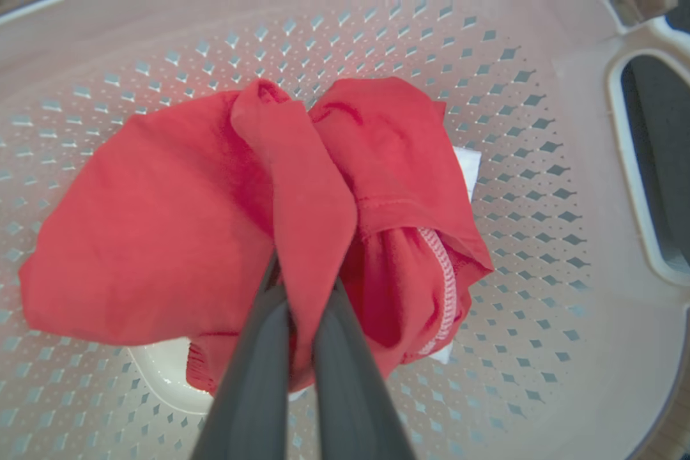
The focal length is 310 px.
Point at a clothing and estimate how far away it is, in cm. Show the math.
Pixel: (170, 237)
Edges: (19, 275), (470, 205)
Apparent span = √((470 − 19)² + (275 − 205)²) = 456 px
Physical span ≈ 23.4 cm
Depth = focal length × physical span ÷ apparent span = 310 × 23.4 ÷ 456 = 15.9 cm
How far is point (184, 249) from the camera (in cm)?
15.8
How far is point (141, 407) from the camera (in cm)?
18.6
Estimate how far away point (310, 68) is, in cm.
17.5
